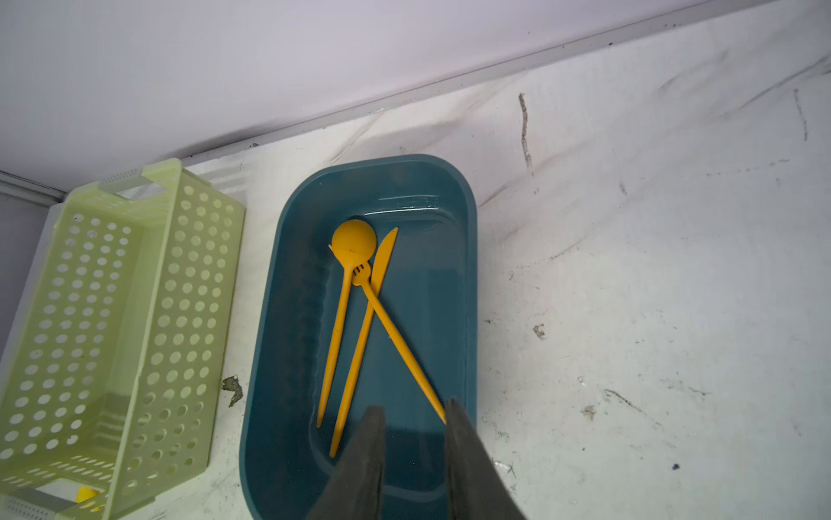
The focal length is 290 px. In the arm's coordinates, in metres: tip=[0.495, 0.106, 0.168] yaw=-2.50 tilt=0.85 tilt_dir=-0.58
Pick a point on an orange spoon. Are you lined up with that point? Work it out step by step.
Orange spoon: pixel (354, 245)
Going straight down, the gripper lands at: (475, 381)
Gap right in the image: about -0.098 m
Gap up in the image: about 0.107 m
Image right, in the arm's axes = (cos(yaw), sin(yaw)) = (cos(-2.50), sin(-2.50)) = (-0.801, -0.598)
Image up, in the arm's axes = (-sin(yaw), cos(yaw)) = (0.598, -0.801)
Move = gap right * image right + gap up * image up = -0.098 * (-0.801, -0.598) + 0.107 * (0.598, -0.801) = (0.142, -0.027) m
New position = tip + move = (0.495, 0.106) + (0.142, -0.027) = (0.637, 0.079) m
Distance to move = sqrt(0.142^2 + (-0.027)^2) = 0.145 m
Lined up (within 0.02 m)? 0.145 >= 0.02, so no
